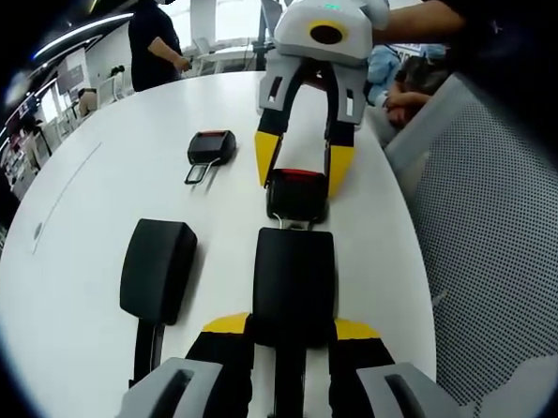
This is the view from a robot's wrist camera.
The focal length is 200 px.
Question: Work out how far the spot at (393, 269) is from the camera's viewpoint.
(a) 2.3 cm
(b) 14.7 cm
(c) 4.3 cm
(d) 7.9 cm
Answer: (b) 14.7 cm

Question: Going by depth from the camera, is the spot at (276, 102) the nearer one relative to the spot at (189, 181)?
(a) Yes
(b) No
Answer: (a) Yes

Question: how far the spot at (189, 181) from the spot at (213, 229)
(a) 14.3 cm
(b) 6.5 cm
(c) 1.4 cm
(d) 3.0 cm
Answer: (b) 6.5 cm

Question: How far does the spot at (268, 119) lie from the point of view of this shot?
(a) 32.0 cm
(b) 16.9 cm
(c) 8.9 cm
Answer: (b) 16.9 cm

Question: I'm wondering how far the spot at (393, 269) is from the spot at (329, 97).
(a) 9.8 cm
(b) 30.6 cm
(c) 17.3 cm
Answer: (c) 17.3 cm

